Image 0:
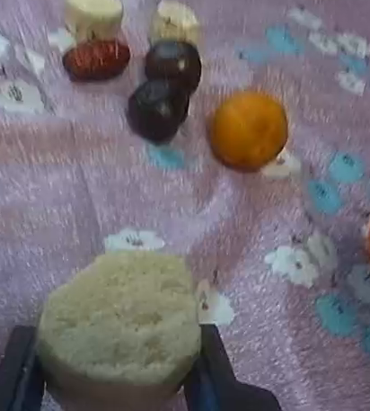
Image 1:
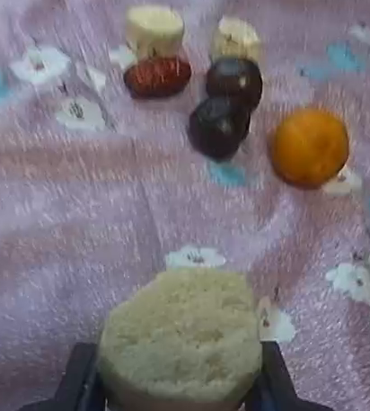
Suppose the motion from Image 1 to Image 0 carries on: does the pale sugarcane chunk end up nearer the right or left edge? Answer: left
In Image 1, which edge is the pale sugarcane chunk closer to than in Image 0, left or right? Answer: right
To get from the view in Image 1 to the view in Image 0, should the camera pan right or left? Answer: right
